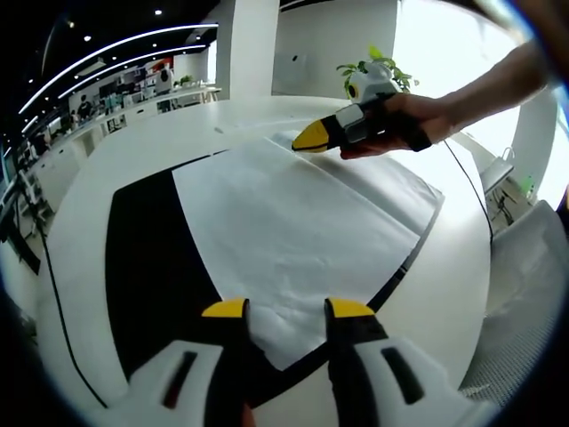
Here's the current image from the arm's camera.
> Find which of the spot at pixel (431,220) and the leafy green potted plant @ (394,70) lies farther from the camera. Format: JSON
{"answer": "leafy green potted plant @ (394,70)"}
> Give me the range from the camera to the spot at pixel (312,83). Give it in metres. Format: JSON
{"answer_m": 2.536}
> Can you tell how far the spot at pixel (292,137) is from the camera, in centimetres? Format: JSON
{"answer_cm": 33.6}
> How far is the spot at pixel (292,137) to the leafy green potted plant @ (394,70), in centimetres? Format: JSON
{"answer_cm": 73.9}
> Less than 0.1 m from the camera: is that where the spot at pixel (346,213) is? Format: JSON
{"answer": false}
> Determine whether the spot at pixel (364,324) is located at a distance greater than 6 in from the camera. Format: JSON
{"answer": false}
